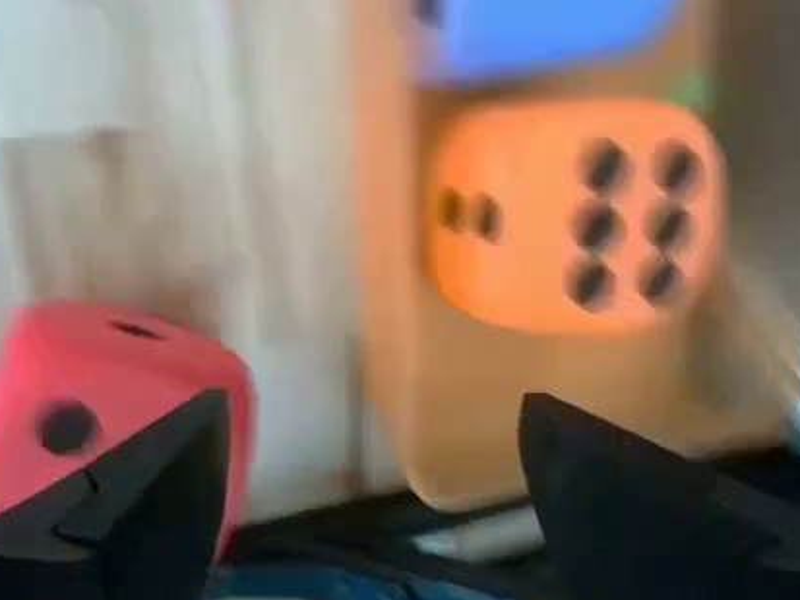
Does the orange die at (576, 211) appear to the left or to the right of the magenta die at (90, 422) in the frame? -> right
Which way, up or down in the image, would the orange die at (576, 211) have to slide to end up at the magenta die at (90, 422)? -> down
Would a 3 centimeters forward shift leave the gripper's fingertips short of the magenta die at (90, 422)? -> yes
